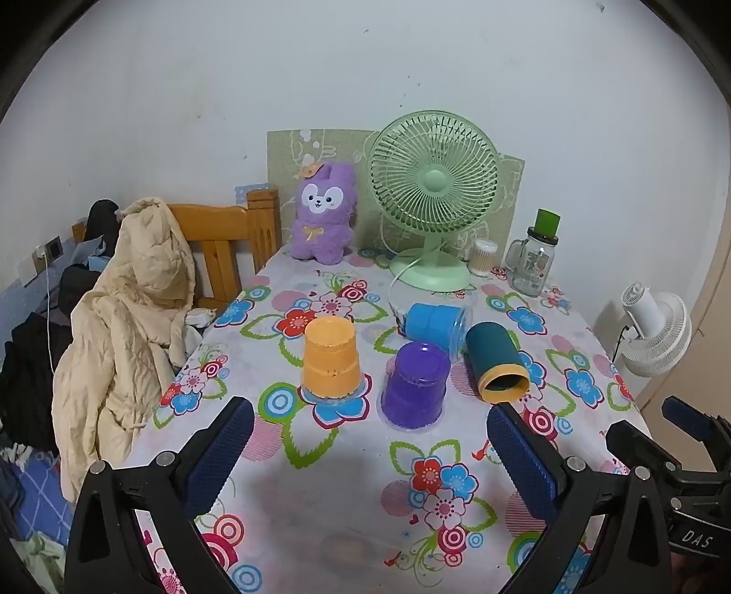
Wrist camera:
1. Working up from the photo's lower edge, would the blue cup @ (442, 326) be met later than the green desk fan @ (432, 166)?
no
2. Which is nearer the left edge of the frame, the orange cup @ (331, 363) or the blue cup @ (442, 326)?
the orange cup
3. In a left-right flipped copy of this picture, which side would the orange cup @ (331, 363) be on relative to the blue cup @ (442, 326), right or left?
right
